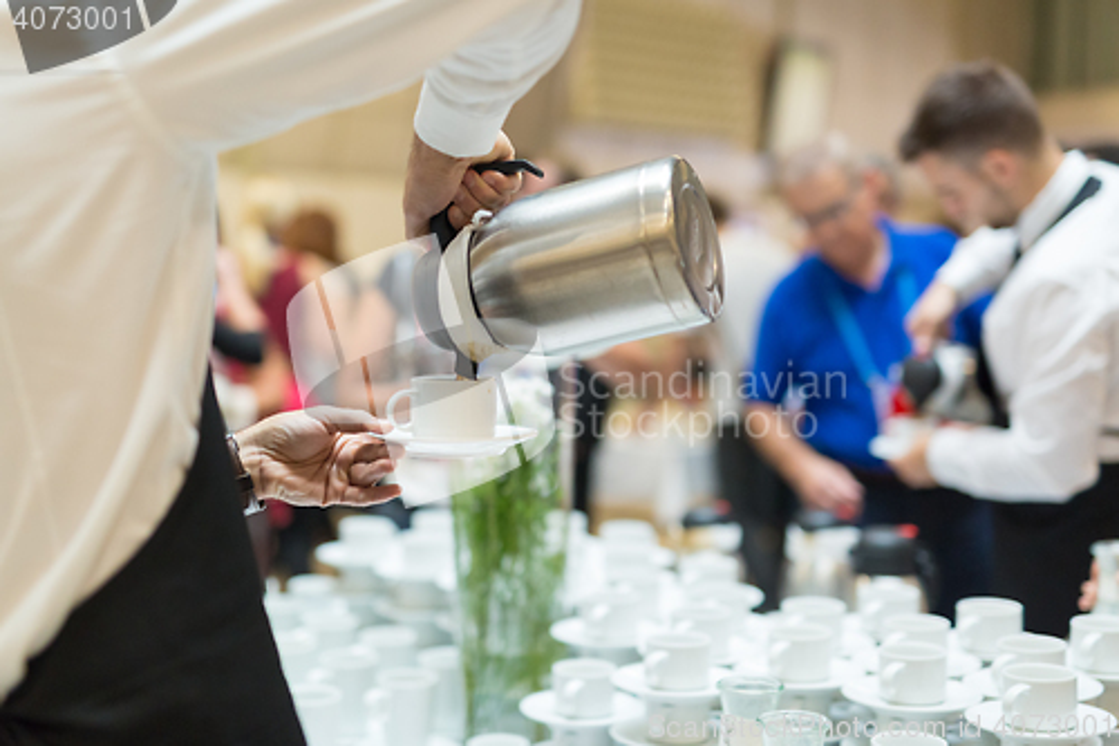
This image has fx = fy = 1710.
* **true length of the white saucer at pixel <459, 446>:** 0.14 m
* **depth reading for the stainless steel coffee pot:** 1.41 m
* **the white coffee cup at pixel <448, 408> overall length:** 0.10 m
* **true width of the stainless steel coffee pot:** 0.16 m
